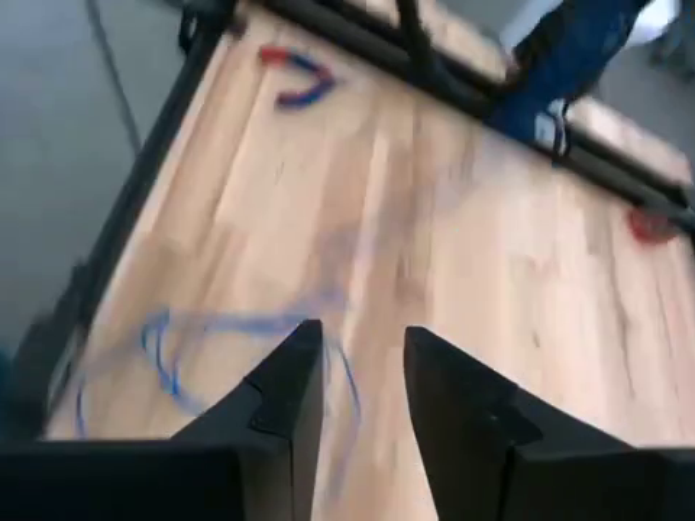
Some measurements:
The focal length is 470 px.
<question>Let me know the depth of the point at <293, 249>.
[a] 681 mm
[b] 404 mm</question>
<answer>b</answer>
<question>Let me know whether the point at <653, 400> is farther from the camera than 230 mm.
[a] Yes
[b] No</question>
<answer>a</answer>
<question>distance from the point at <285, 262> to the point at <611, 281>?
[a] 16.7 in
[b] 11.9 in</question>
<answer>a</answer>
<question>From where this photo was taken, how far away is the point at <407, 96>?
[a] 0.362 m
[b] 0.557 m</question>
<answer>b</answer>
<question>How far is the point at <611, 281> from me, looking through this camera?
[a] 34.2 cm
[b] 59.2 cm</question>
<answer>b</answer>
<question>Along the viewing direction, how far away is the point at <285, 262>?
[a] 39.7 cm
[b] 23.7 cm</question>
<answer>a</answer>
